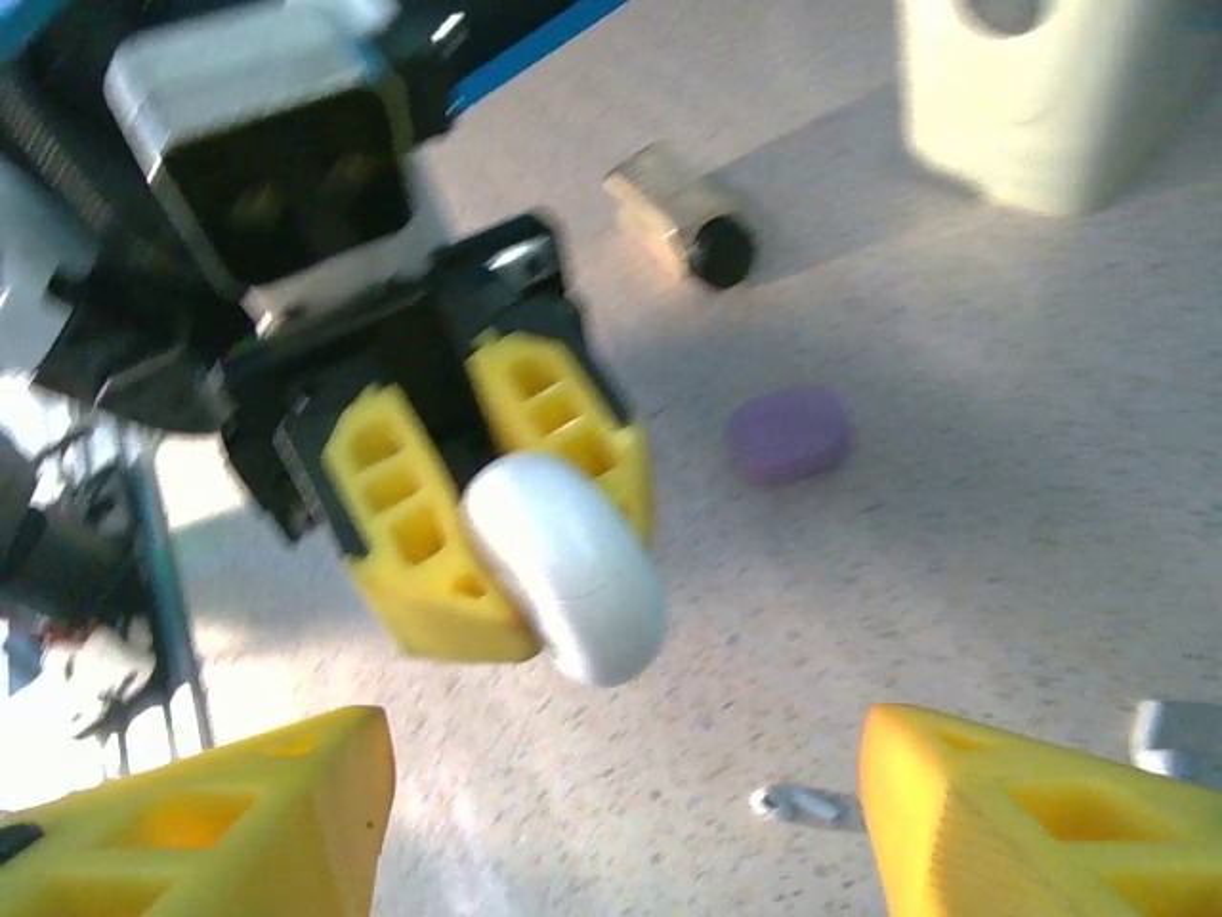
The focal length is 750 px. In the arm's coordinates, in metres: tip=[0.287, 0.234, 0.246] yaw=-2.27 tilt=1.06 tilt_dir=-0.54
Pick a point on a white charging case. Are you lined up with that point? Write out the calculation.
White charging case: pixel (568, 564)
Spot straight below the gripper: (798, 884)
Gap right in the image ≈ -0.014 m
Gap up in the image ≈ 0.034 m
Image right, in the arm's axes = (cos(yaw), sin(yaw)) = (cos(-2.27), sin(-2.27)) = (-0.644, -0.765)
Image up, in the arm's axes = (-sin(yaw), cos(yaw)) = (0.765, -0.644)
Move = gap right × image right + gap up × image up = -0.014 × (-0.644, -0.765) + 0.034 × (0.765, -0.644) = (0.035, -0.011) m
Goal = tip + move = (0.287, 0.234) + (0.035, -0.011) = (0.322, 0.223) m
Length of the move = √(0.035² + (-0.011)²) = 0.037 m
Lined up (within 0.02 m)? 0.037 ≥ 0.02, so no
